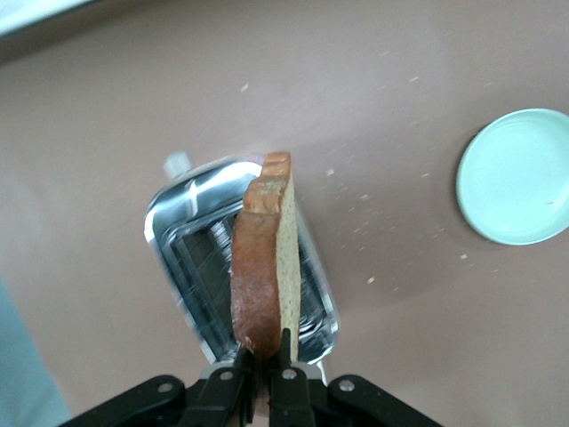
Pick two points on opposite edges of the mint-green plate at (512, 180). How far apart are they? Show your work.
Actual size ≈ 19.5 cm
Edges: (512, 113), (512, 244)
Size in the image = 244 − 113 = 131 px
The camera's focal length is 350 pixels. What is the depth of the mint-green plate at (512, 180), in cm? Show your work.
Distance from the camera = focal length × actual size / size in the image = 350 × 19.5 / 131 = 52.1 cm
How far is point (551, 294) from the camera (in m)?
0.55
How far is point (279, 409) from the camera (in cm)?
9.2
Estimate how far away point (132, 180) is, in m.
0.53
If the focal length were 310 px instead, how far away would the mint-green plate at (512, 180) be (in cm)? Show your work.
Distance from the camera = focal length × actual size / size in the image = 310 × 19.5 / 131 = 46.1 cm
